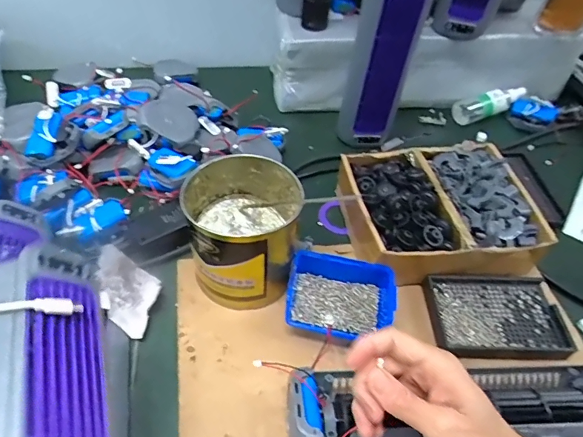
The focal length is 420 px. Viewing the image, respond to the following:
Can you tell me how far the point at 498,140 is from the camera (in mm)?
752

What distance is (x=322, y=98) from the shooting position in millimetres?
706

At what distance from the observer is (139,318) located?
17.48 inches

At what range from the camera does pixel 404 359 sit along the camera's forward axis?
0.303 meters

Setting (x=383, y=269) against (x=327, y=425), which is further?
(x=383, y=269)

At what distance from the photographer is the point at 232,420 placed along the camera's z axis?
1.273ft

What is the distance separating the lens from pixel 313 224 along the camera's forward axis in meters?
0.567

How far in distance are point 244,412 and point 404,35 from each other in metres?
0.480

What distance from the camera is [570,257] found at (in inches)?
23.30

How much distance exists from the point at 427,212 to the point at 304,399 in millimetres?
272

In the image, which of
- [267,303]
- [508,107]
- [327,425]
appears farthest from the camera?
[508,107]

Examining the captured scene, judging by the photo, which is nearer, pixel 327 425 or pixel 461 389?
pixel 461 389

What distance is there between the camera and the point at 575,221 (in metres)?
0.610

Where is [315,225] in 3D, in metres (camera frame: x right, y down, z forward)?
(0.031, 0.010, 0.567)

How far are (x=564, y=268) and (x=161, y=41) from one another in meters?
0.786

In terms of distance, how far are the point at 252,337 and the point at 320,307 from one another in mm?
82

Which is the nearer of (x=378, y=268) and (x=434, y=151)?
(x=378, y=268)

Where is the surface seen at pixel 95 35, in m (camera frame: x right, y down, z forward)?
(-0.396, -0.369, 0.816)

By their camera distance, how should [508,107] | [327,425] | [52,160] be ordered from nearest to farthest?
[327,425] < [52,160] < [508,107]

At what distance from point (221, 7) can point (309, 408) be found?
0.689 metres

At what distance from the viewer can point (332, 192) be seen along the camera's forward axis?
1.948 feet

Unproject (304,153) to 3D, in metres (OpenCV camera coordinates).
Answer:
(0.019, -0.102, 0.657)

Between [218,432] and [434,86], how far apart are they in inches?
26.60
